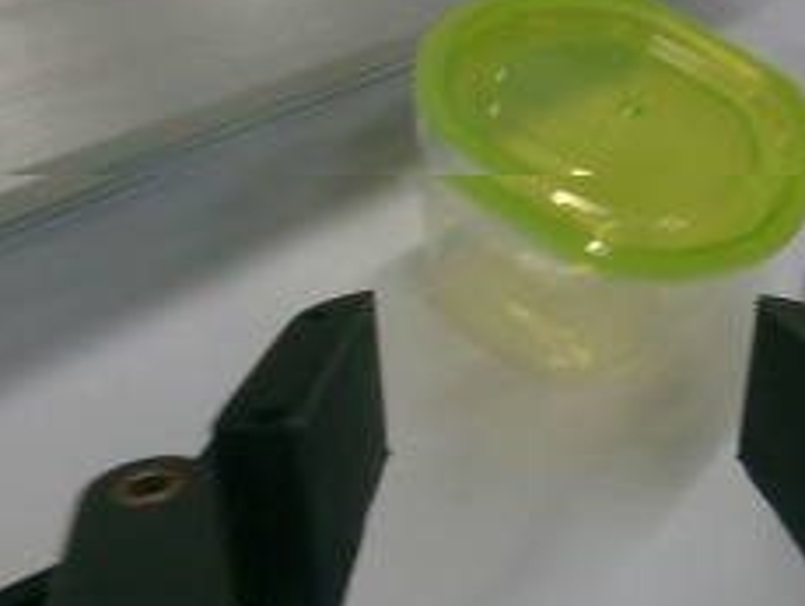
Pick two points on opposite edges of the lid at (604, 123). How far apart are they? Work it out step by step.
Physical span ≈ 9.9 cm
Endpoints: (438, 25), (790, 234)
Span in the image = √((790 - 438)² + (234 - 25)²) = 409 px
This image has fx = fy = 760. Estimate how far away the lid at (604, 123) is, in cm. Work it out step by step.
Distance from the camera = focal length × physical span / span in the image = 760 × 9.9 / 409 = 18.4 cm
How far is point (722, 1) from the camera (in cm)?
37.7
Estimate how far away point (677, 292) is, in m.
0.244
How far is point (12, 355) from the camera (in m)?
0.180
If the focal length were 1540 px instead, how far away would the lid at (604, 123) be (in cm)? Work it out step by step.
Distance from the camera = focal length × physical span / span in the image = 1540 × 9.9 / 409 = 37.3 cm
